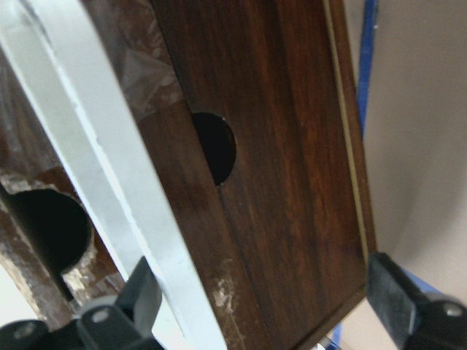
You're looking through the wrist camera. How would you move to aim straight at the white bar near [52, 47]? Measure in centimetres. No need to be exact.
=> You'd go 7 centimetres to the left and 9 centimetres up.
